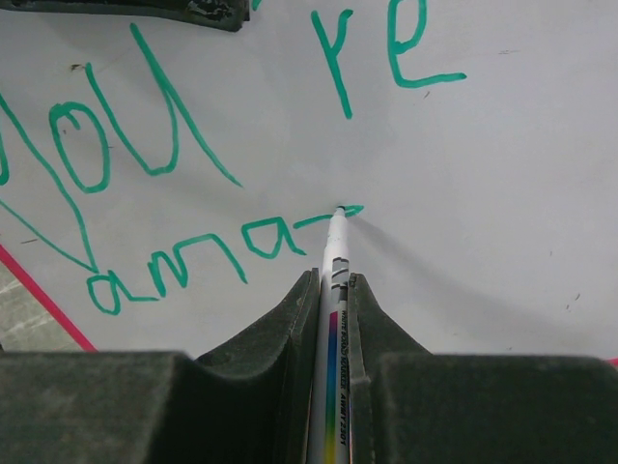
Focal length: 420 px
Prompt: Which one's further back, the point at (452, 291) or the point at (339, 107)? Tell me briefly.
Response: The farther one is the point at (452, 291).

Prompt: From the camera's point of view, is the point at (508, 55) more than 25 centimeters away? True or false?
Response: false

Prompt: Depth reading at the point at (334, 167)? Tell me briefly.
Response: Close to 17.9 centimeters.

